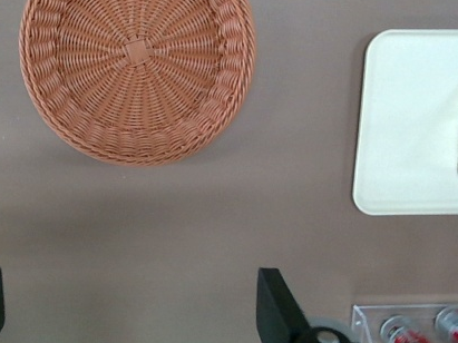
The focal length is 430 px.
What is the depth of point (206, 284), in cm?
66.5
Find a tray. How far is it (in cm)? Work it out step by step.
Position in the image: (408, 143)
Opposite edges: (436, 30), (436, 214)
Size in the image = 214 - 30 = 184 px
Physical size ≈ 27.0 cm
Depth = focal length * physical size / size in the image = 430 * 27.0 / 184 = 63.1 cm
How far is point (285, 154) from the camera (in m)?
0.626
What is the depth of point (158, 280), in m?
0.662
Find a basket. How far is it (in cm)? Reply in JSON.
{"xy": [137, 46], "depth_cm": 57.6}
